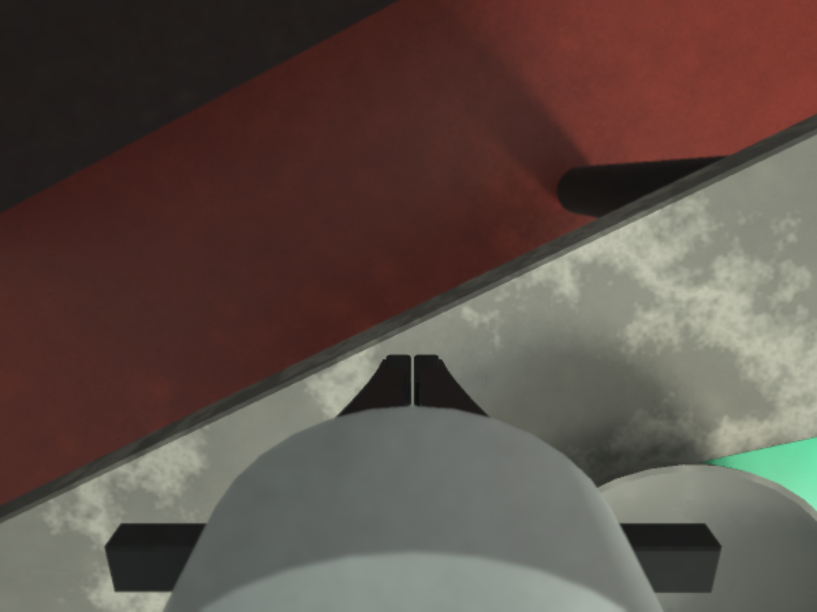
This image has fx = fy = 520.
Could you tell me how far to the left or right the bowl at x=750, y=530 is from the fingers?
16.0 centimetres to the right
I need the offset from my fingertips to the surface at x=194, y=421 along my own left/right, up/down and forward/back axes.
10.6 centimetres to the left; 7.1 centimetres down; 8.1 centimetres forward
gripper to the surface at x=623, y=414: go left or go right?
right
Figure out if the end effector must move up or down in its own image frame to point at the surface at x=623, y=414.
down
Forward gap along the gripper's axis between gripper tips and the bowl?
5.8 centimetres
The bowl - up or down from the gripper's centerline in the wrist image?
down
